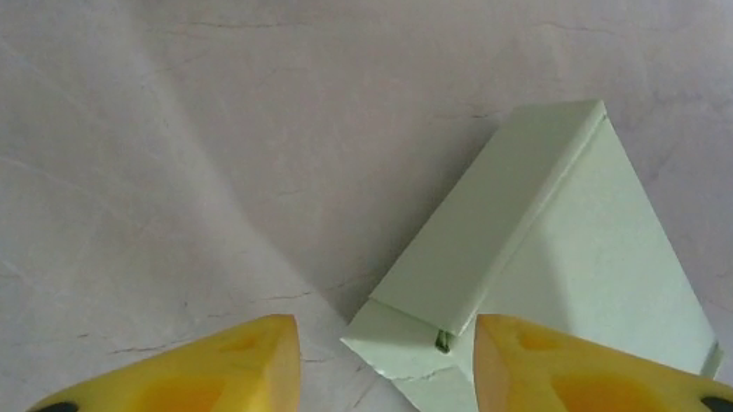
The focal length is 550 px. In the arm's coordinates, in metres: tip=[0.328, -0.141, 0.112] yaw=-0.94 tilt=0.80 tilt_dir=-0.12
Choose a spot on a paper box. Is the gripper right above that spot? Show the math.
Paper box: at (558, 247)
Where the gripper would land: (210, 277)
Error right in the image: about 0.101 m
Error up in the image: about 0.006 m
Image right, in the arm's axes = (cos(yaw), sin(yaw)) = (cos(-0.94), sin(-0.94)) = (0.590, -0.808)
Image up, in the arm's axes = (-sin(yaw), cos(yaw)) = (0.808, 0.590)
Move = error right * image right + error up * image up = 0.101 * (0.590, -0.808) + 0.006 * (0.808, 0.590) = (0.064, -0.078) m
New position = tip + move = (0.328, -0.141) + (0.064, -0.078) = (0.392, -0.219) m
Length of the move = sqrt(0.064^2 + (-0.078)^2) = 0.101 m
Lined up (within 0.02 m)? 0.101 >= 0.02, so no
